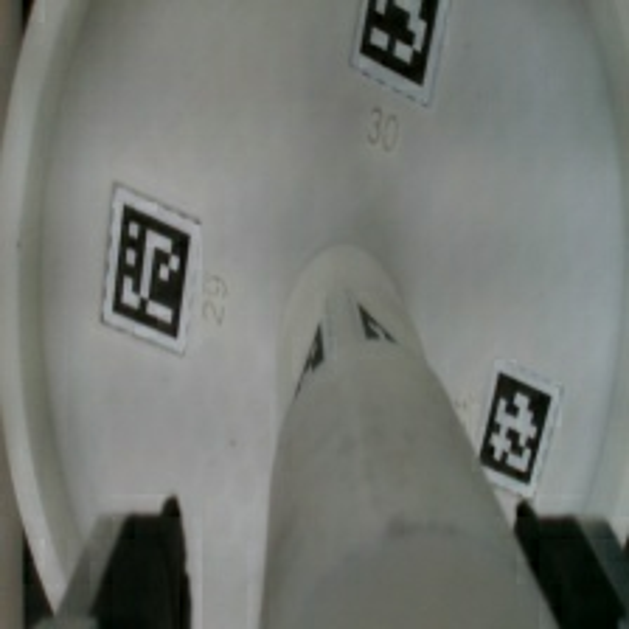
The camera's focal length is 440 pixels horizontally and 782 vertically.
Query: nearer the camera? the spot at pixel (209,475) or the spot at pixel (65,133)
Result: the spot at pixel (65,133)
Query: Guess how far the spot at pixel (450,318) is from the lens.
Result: 14.7 centimeters
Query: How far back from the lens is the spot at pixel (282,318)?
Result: 14.2 centimeters
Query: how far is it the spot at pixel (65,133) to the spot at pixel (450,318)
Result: 12.2 centimeters
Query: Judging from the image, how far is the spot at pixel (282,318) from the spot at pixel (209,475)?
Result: 4.0 centimeters
